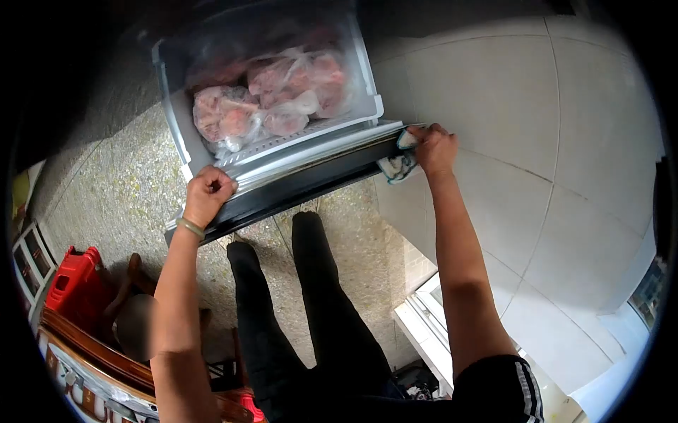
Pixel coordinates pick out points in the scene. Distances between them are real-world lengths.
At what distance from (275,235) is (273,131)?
0.64m

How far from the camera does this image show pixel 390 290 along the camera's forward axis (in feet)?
4.84

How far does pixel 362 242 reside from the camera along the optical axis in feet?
3.94

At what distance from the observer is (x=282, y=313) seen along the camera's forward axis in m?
1.23

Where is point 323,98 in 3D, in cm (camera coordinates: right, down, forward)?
(-3.7, -24.4, 41.8)

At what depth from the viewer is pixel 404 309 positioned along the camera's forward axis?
5.071 ft

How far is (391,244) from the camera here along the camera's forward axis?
1.28 meters

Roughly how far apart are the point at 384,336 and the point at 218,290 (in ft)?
4.88

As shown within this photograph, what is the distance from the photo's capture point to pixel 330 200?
39.54 inches

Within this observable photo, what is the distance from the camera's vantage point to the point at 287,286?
1146 millimetres

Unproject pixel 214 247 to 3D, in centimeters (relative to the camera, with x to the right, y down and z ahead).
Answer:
(-60.6, 16.9, 90.5)

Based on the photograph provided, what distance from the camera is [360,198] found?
1.06 m

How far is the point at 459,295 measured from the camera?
0.27 metres

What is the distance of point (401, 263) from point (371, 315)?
1.658 feet

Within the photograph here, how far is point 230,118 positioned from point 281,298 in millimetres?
1050

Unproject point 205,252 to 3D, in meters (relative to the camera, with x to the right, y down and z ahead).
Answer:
(-0.664, 0.200, 0.897)
